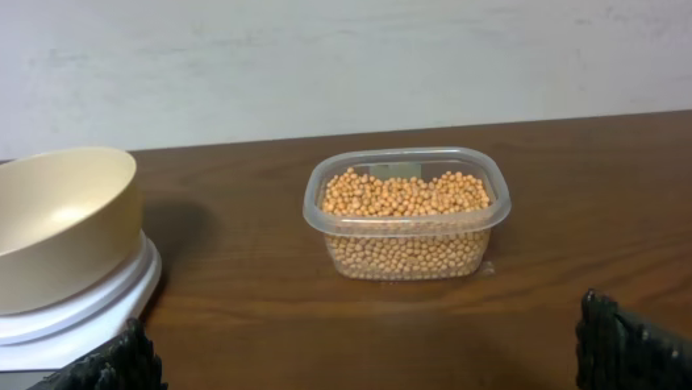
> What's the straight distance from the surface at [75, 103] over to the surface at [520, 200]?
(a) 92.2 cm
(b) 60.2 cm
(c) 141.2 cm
b
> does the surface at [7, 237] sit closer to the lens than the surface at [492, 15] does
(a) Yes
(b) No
a
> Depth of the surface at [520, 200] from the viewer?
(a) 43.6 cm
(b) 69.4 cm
a
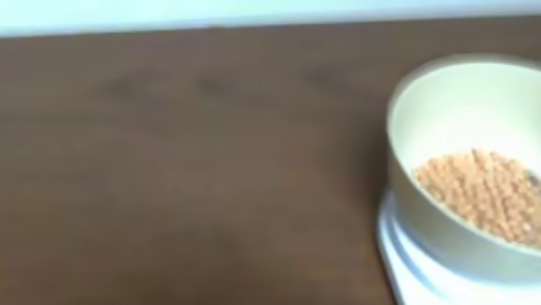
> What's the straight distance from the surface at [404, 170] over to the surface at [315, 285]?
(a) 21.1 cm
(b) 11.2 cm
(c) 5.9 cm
b
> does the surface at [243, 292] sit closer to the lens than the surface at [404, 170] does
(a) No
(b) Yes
a
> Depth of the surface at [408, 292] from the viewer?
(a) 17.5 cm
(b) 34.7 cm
b
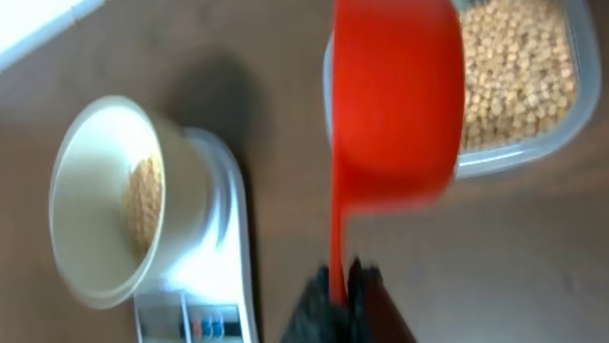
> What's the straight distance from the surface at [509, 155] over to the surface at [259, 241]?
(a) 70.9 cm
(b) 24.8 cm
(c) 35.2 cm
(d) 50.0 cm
b
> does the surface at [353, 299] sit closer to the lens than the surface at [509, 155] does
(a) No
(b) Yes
b
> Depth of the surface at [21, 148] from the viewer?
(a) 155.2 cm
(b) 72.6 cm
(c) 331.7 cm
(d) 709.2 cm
b
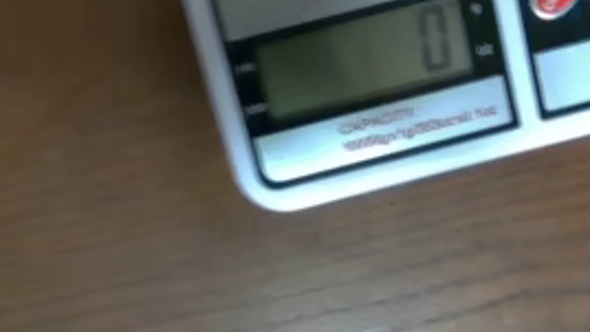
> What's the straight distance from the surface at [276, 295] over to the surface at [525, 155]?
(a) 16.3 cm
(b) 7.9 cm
b
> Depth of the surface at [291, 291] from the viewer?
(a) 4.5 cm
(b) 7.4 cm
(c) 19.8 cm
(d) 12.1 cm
c
